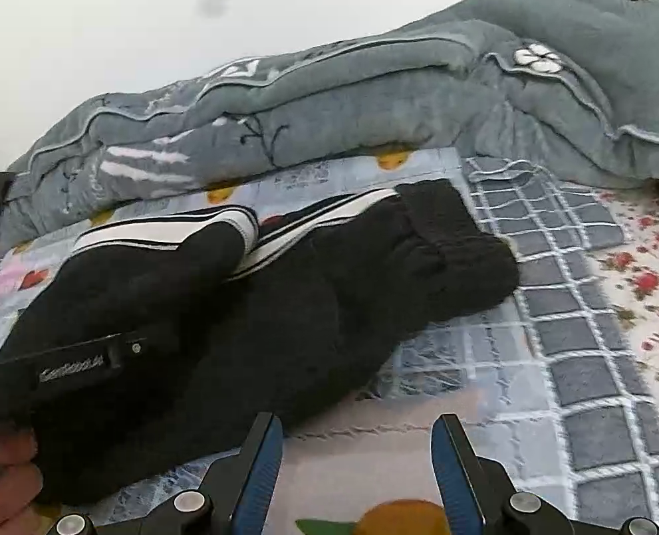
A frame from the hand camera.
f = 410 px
Question: Could you figure out which of pixel <202, 445> and the grey quilt seen at <349, 86> is farther away?
Answer: the grey quilt seen at <349, 86>

Question: which is nearer, pixel <550, 0> or pixel <180, 77>
Answer: pixel <550, 0>

Question: Estimate the camera's range to pixel <229, 171>. (Unit: centimeters)
Answer: 55.0 cm

Question: between pixel <403, 321> and pixel <572, 230> which is further from camera
Answer: pixel <572, 230>

Question: Distance of pixel <569, 222> from camera < 60 cm? Yes or no?
Answer: yes

